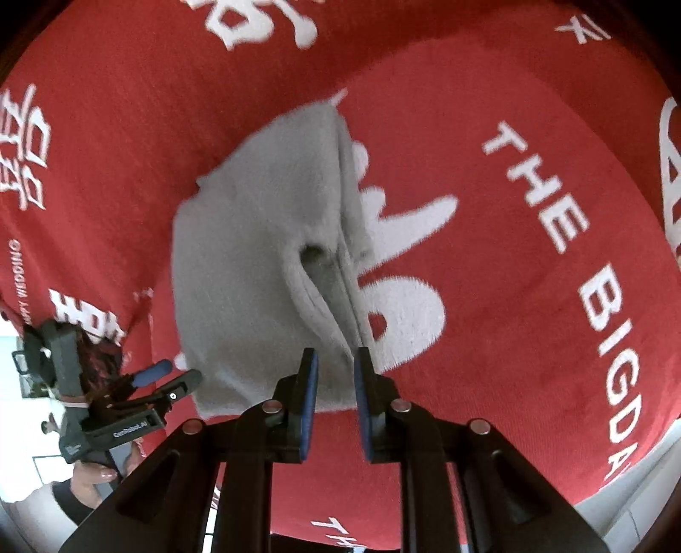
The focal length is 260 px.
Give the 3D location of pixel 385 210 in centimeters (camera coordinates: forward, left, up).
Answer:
(17.6, -3.7, 5.5)

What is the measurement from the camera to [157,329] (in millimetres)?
414

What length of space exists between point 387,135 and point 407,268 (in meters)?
0.115

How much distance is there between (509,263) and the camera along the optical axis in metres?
0.127

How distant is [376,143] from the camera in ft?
0.622

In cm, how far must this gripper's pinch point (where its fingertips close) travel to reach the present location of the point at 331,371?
1.9

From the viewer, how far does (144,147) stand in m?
0.214

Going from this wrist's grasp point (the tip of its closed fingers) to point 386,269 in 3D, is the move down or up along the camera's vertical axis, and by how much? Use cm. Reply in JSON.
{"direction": "up", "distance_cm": 4.9}

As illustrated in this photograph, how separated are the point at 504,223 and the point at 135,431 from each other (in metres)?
0.300

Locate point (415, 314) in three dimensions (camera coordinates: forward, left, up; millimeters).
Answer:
(155, -50, -16)

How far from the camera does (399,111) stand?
0.183 m

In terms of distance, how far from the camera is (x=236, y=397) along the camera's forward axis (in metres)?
0.189

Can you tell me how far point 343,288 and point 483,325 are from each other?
8.6 cm

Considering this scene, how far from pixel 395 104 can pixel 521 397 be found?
246mm

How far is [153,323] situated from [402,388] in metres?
0.496

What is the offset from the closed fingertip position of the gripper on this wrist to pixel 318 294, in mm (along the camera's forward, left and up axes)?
(18, 10, 33)

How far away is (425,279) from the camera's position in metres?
0.154

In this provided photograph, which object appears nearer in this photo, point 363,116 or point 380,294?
point 380,294

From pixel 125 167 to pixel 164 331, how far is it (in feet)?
0.925

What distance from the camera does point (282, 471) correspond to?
7.76 inches

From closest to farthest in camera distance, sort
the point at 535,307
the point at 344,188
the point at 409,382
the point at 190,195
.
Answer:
the point at 535,307
the point at 409,382
the point at 344,188
the point at 190,195

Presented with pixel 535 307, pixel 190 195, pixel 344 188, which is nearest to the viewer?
pixel 535 307

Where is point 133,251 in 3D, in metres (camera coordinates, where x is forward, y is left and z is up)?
(0.346, 0.341, 0.065)

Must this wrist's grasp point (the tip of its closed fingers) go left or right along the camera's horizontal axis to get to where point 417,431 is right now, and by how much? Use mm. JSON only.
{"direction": "right", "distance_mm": 24}

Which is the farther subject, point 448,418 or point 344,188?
point 344,188

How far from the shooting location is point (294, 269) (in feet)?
0.481
